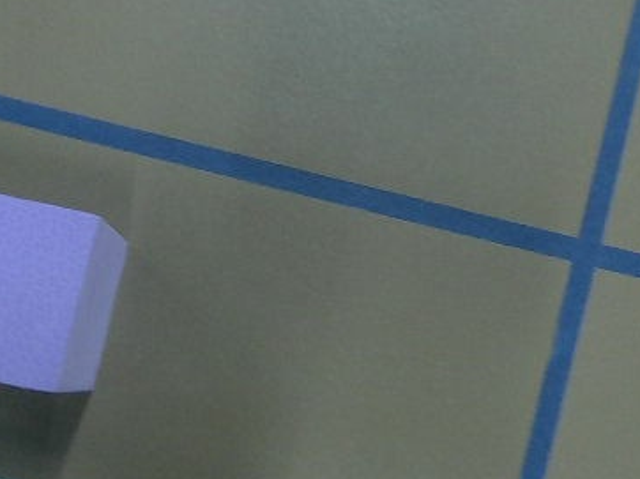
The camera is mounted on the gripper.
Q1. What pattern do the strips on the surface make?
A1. Two straight blue strips cross each other, dividing the plain surface into sections.

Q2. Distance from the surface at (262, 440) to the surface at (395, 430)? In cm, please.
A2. 5.3cm

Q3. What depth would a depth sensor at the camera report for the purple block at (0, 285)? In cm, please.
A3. 26.2cm

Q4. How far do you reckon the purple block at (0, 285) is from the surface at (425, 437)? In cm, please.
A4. 17.1cm

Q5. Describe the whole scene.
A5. A dull grey-brown surface is seen from above, with two blue lines crossing toward the right side. A purple-blue block is partly in view at the left edge, with a dark shadow below it. The rest of the surface looks empty.

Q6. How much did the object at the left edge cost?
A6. Can't tell from the photo.

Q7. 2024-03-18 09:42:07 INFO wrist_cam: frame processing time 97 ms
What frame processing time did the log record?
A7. The log recorded a frame processing time of 97 ms.

